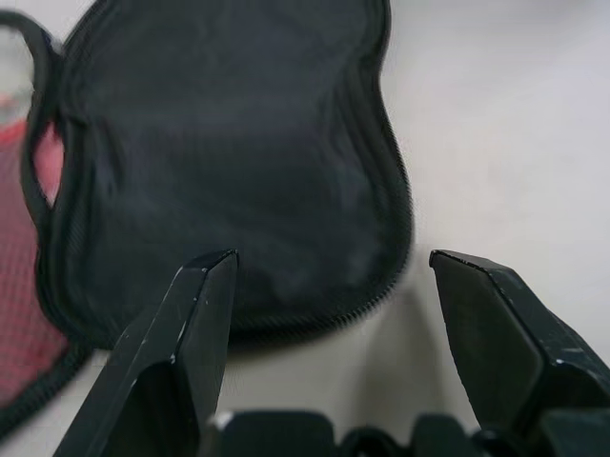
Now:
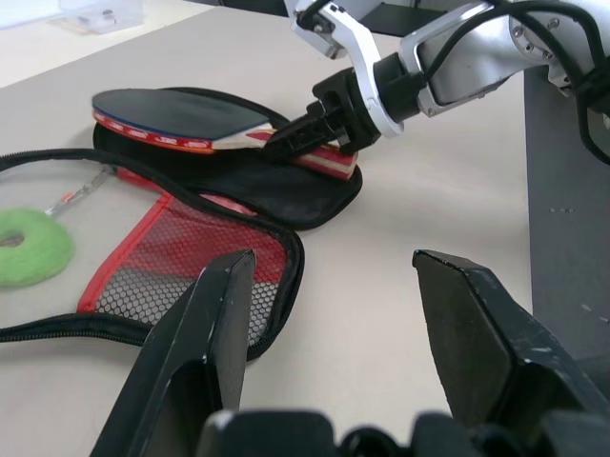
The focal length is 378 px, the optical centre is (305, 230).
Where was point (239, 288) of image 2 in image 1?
on the gripper
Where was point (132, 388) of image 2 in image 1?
on the gripper
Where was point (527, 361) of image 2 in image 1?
on the gripper
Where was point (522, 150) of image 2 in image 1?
out of view
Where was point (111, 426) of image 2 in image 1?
on the gripper
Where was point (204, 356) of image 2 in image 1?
on the gripper
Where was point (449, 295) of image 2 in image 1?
on the gripper
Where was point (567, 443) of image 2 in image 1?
on the gripper
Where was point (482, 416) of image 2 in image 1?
on the gripper
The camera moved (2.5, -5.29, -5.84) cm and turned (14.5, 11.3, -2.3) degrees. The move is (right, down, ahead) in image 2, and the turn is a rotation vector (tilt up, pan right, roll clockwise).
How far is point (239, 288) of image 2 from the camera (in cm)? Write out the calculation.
In image 1: it moves with the camera, so can't triangulate
Depth by eye ≈ 8.2 cm
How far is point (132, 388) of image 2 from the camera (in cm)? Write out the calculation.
In image 1: it moves with the camera, so can't triangulate
Depth by eye ≈ 6.0 cm
